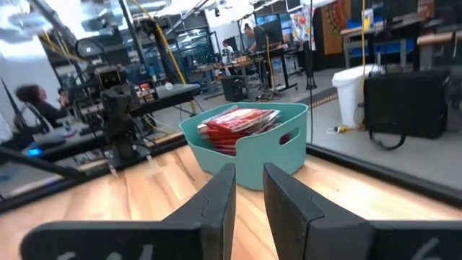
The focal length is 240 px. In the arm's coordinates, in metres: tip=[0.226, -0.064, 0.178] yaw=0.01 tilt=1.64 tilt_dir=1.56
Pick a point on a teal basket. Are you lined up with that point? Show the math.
Teal basket: pixel (260, 150)
Where the gripper would land, going straight down: below the picture
Offset right in the picture ~ 0.017 m
Offset up in the picture ~ 0.265 m
Picture right, in the arm's axes = (cos(yaw), sin(yaw)) = (cos(0.01), sin(0.01)) = (1.000, 0.010)
Picture up, in the arm's axes = (-sin(yaw), cos(yaw)) = (-0.010, 1.000)
Move = offset right * picture right + offset up * picture up = 0.017 * (1.000, 0.010) + 0.265 * (-0.010, 1.000) = (0.014, 0.265) m
Goal = tip + move = (0.226, -0.064) + (0.014, 0.265) = (0.240, 0.201) m
Distance to move = sqrt(0.014**2 + 0.265**2) = 0.265 m
Lined up (within 0.02 m)? 0.265 >= 0.02, so no
